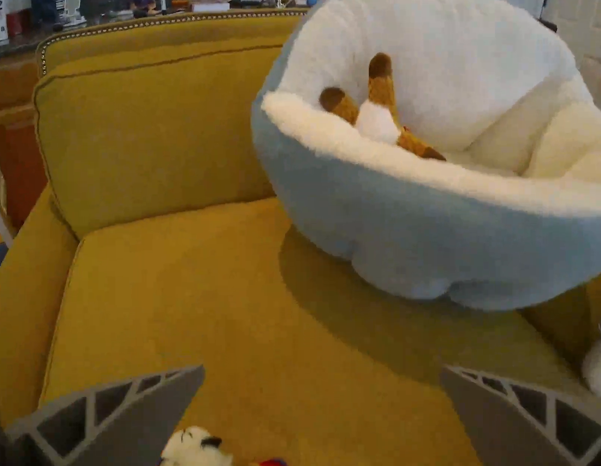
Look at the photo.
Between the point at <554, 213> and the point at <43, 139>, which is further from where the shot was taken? the point at <43, 139>
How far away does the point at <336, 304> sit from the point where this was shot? 16.3 inches
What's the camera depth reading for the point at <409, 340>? 14.6 inches
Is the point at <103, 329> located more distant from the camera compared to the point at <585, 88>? no
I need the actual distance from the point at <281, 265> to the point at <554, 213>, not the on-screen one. 12.3 inches
